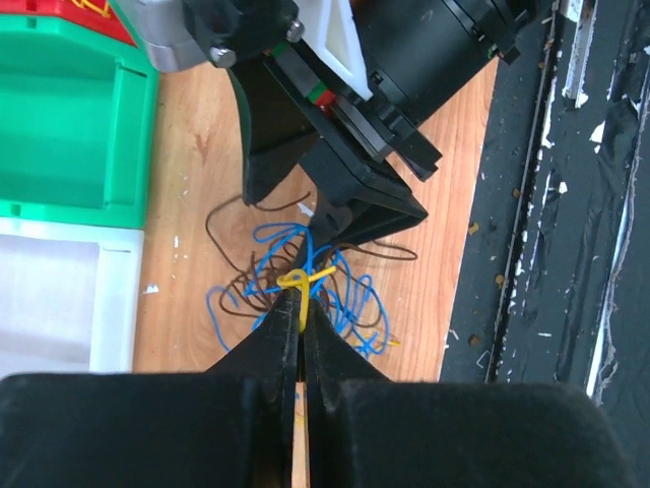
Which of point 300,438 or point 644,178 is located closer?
point 300,438

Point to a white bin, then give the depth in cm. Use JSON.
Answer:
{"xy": [114, 305], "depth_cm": 29.4}

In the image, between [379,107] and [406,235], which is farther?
[406,235]

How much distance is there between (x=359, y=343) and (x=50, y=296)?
24.5 cm

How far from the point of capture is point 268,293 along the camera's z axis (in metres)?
0.325

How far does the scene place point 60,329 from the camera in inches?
13.18

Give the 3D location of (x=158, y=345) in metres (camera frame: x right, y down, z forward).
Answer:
(-0.129, 0.079, 0.333)

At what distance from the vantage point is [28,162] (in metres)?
0.332

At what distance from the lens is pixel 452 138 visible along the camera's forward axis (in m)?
0.320

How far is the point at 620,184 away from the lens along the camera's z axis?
0.314 metres

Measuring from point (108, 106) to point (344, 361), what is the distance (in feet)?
1.057

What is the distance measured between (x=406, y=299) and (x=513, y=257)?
85 mm

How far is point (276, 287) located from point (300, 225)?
0.160ft

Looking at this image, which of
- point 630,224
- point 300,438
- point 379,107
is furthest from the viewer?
point 630,224

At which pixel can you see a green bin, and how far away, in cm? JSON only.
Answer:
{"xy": [134, 142], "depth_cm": 29.2}

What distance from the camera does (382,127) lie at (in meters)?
0.146

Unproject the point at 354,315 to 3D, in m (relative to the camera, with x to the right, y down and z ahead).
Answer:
(0.022, 0.053, 0.325)

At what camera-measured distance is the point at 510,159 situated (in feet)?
1.091

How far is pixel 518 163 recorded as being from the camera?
332 millimetres
